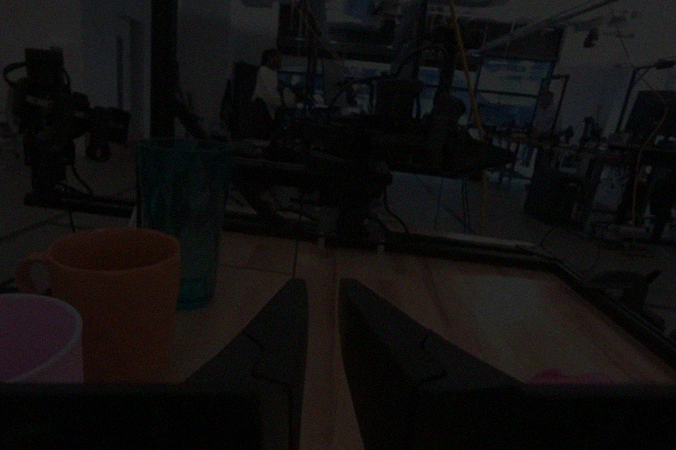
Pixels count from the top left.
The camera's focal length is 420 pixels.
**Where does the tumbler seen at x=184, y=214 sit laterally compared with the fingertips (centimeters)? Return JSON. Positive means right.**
{"right_cm": -10.5}

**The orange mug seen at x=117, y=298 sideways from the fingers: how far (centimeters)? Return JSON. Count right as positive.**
{"right_cm": -11.5}

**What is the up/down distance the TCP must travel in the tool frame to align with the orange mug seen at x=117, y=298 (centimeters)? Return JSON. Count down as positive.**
{"down_cm": 7.8}

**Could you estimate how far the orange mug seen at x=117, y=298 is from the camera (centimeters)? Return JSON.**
{"result_cm": 25.6}

